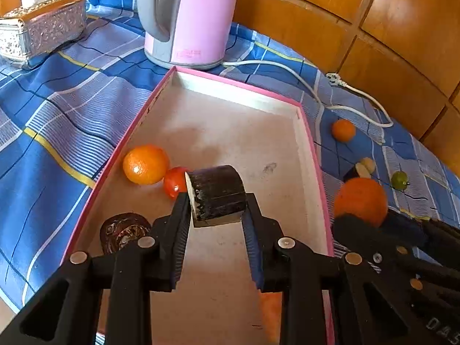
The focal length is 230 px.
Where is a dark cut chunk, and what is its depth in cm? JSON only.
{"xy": [216, 195], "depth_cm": 10.2}
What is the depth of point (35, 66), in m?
0.284
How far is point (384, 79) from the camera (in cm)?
43.8
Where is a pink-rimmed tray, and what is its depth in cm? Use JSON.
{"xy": [266, 141], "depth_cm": 27.0}
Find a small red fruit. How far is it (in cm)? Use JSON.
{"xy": [175, 182], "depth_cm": 17.3}
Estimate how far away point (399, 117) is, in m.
0.474
